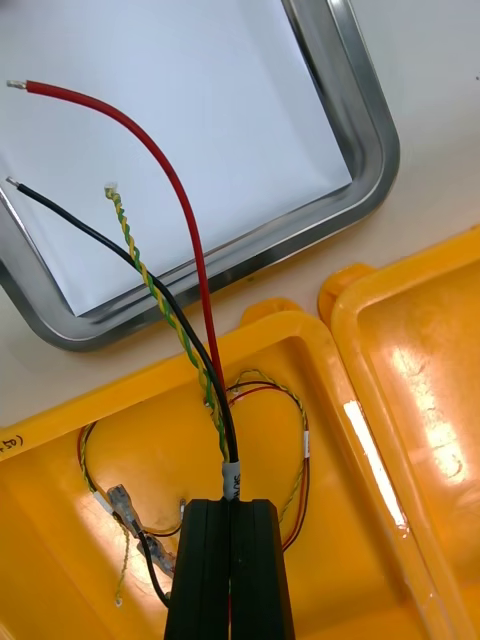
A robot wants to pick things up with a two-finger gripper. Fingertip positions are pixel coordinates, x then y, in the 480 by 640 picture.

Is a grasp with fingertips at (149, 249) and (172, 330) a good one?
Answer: No

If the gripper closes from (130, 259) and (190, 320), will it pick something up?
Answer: No

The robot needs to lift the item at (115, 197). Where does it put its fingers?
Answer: [[129, 317], [195, 262]]

